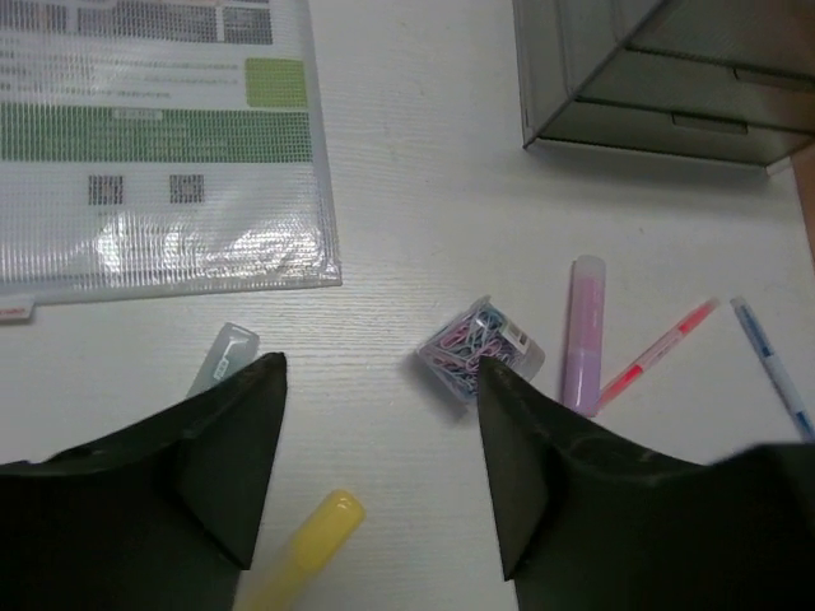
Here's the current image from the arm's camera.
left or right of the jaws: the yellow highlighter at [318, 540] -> left
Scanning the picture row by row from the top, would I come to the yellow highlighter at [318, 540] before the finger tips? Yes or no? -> no
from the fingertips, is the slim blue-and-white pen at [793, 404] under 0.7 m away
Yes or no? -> yes
